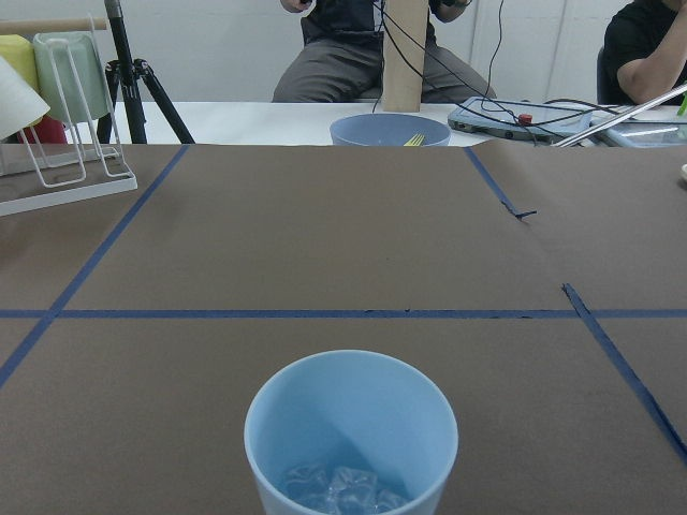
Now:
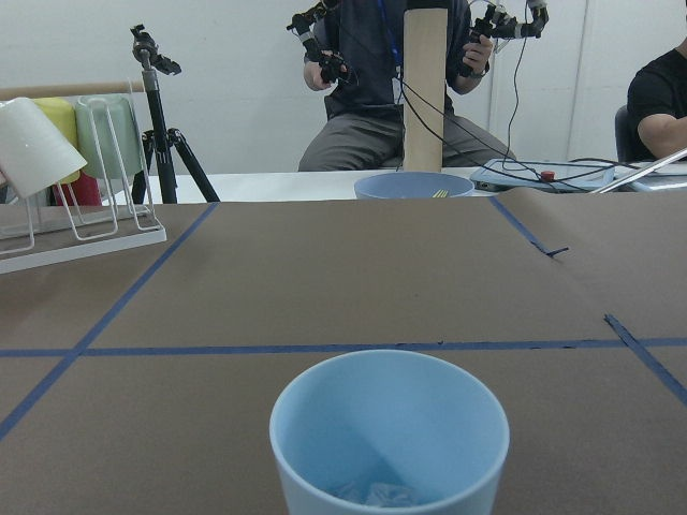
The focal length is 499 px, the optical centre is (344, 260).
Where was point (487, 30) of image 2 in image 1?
out of view
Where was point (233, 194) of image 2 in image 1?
[204, 127]
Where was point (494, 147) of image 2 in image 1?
[474, 87]
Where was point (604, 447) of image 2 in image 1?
[548, 419]
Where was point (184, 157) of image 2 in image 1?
[152, 90]
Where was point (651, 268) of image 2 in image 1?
[611, 234]
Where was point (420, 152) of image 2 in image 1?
[399, 87]
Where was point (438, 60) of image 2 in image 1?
out of view
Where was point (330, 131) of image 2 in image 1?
[306, 58]
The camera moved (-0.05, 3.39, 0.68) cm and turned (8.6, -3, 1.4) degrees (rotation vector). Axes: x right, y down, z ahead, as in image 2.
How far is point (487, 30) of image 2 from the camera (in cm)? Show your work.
Match in image 1: out of view, so can't triangulate
Depth ≈ 135.9 cm
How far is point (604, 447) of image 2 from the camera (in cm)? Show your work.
Match in image 1: (548, 419)
Lens distortion: small
Without the rotation = (548, 419) rotated by (-8.6, 3, -1.4) degrees = (598, 506)
Parallax in y = 506 - 447 = 59 px
Pixels from centre = 506 - 260 = 246 px
Depth = (focal length × move down - pixels from centre × move ahead) / parallax = (499 × 3.39 - 246 × 0.68) / 59 = (1691.61 - 167.28) / 59 = 1524.33 / 59 = 25.8 cm
